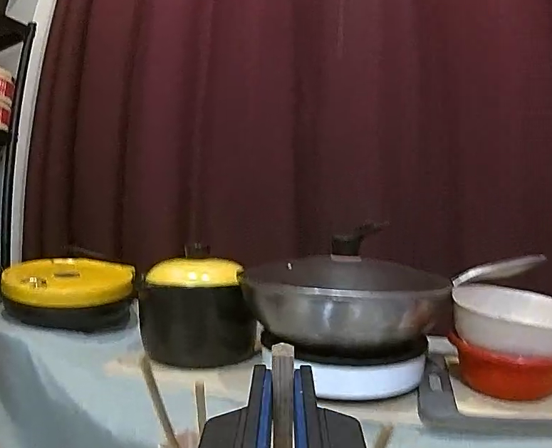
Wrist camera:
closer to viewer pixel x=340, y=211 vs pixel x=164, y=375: pixel x=164, y=375
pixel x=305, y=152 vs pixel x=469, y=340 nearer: pixel x=469, y=340
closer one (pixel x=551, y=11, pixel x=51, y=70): pixel x=551, y=11
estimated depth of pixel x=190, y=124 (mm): 1160
